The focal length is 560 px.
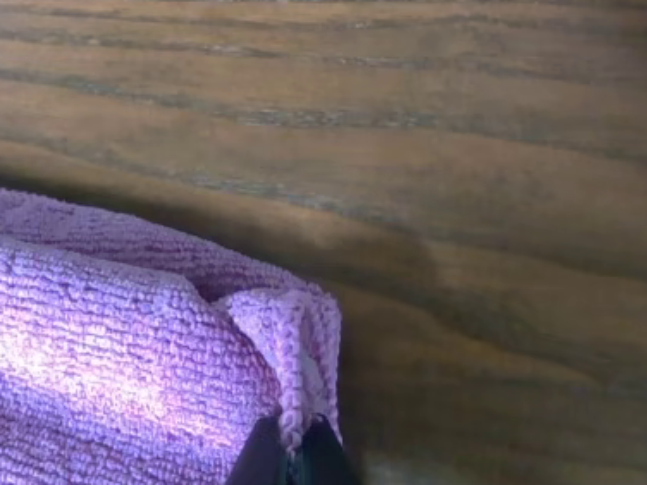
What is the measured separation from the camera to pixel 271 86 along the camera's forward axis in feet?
0.446

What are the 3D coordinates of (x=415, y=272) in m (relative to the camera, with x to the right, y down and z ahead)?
(0.020, 0.007, 0.124)

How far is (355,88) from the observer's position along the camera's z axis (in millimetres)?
133

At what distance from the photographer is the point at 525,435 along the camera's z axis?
4.58 inches

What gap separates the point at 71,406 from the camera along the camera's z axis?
11.9 centimetres

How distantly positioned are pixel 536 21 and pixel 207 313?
9.7 cm

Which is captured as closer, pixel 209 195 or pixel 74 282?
pixel 74 282

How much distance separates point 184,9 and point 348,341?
0.094 metres

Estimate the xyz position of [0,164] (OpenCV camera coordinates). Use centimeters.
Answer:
(-8.7, -2.1, 14.4)

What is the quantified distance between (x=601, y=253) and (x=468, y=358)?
1.37 inches

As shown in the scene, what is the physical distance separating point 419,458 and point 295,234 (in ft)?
0.182

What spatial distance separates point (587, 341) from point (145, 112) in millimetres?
115

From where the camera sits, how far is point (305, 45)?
0.447ft

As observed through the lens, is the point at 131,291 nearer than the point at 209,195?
Yes

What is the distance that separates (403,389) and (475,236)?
0.037 metres

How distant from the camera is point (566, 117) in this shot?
12.5cm

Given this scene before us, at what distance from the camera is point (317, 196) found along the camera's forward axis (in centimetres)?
13.0

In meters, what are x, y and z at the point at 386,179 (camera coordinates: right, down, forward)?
(0.014, -0.014, 0.128)

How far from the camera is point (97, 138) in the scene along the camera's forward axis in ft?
0.463

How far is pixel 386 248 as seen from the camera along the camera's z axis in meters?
0.126
